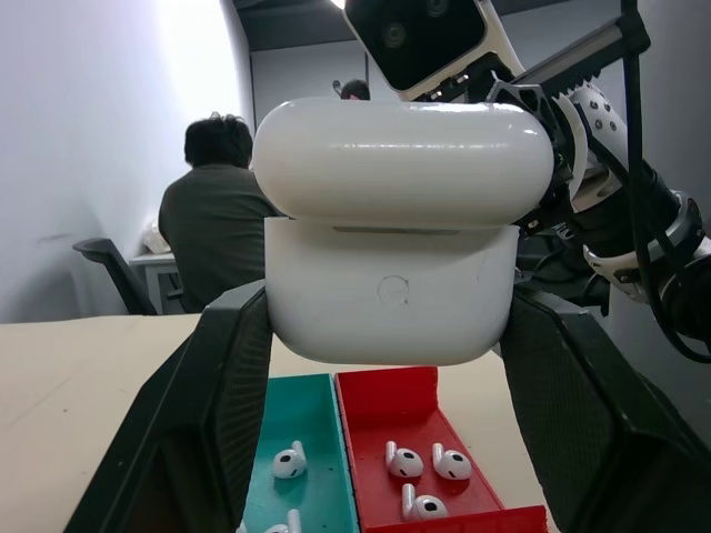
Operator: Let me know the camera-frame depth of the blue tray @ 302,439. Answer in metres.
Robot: 0.312 metres
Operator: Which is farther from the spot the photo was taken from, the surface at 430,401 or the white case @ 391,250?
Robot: The surface at 430,401
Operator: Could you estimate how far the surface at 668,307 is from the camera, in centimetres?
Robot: 26.1 centimetres
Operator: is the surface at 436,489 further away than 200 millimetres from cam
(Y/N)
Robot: Y
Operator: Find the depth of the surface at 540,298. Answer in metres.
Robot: 0.088 metres
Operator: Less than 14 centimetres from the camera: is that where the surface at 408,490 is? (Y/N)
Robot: N
